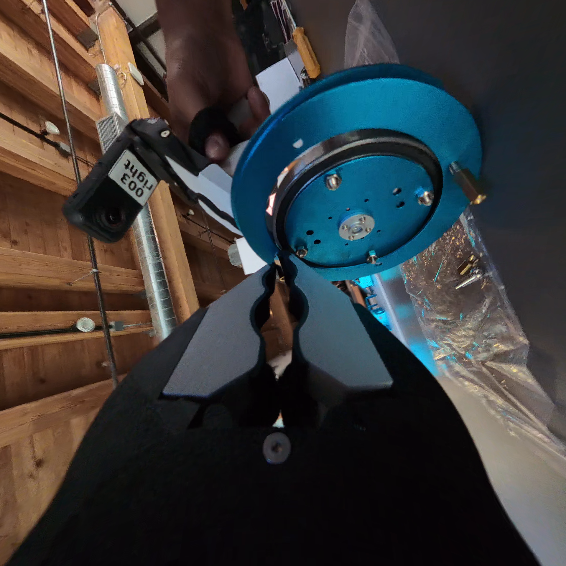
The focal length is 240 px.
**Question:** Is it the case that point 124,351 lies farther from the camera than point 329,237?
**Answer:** Yes

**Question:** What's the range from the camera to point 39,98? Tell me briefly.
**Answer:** Point 39,98 has a depth from the camera of 285.7 cm.

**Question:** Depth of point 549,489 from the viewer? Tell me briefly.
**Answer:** Point 549,489 sits 14.9 cm from the camera.

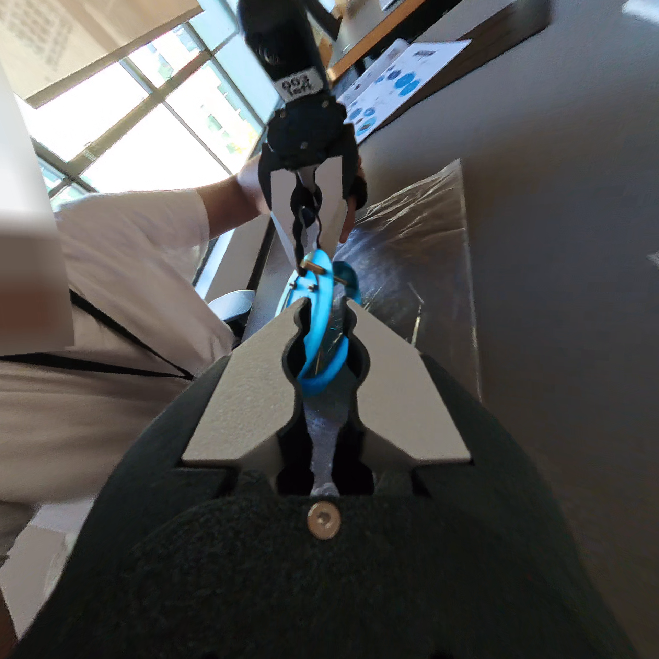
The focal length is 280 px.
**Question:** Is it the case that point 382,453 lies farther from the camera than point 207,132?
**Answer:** No

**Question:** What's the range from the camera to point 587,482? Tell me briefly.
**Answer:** Point 587,482 has a depth from the camera of 11.6 cm.

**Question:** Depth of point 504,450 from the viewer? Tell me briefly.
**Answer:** Point 504,450 sits 6.5 cm from the camera.

